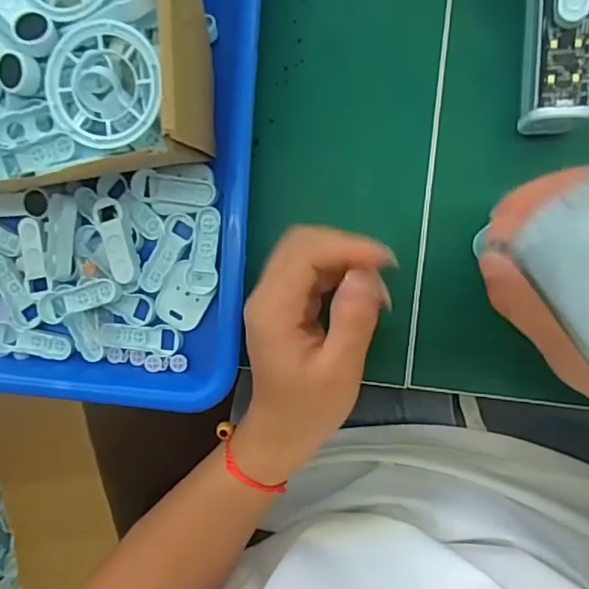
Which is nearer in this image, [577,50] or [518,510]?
[577,50]

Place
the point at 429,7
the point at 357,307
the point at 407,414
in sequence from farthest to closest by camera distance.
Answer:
the point at 407,414
the point at 429,7
the point at 357,307

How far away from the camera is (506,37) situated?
29.9 cm

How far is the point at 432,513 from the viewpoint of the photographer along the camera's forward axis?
324mm

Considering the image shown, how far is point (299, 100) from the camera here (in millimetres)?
320

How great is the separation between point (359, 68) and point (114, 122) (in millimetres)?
143

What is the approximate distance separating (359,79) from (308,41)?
0.037 meters

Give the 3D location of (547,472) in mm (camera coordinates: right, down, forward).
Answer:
(168, 118, 358)

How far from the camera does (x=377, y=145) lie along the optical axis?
31.5cm

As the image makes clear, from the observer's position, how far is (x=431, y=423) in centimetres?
37.8

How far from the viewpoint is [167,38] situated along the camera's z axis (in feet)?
0.798

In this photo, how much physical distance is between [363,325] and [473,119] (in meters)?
0.141

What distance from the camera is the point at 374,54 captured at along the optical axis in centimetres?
31.6

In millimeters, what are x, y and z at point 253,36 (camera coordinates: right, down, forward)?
(-22, -139, 297)

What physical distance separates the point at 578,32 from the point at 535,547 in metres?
0.283

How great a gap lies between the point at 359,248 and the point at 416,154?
9.0cm

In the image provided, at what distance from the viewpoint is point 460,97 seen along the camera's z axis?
0.306m

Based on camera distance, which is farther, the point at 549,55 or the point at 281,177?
the point at 281,177

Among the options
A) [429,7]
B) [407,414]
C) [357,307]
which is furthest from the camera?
[407,414]

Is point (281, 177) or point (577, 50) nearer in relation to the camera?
point (577, 50)

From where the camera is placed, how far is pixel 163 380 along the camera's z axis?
32.1 cm

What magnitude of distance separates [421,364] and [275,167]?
0.467 feet

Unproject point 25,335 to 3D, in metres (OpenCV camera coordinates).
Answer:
(-0.167, 0.026, 0.334)
